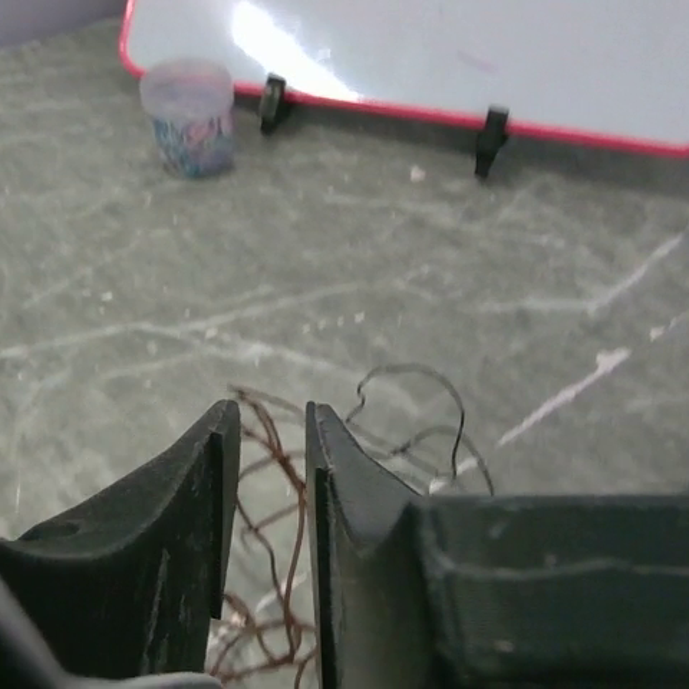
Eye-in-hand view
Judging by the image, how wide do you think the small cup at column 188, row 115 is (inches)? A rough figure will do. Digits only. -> 2
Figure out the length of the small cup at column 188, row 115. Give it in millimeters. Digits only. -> 76
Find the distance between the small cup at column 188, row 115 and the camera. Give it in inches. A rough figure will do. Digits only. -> 15
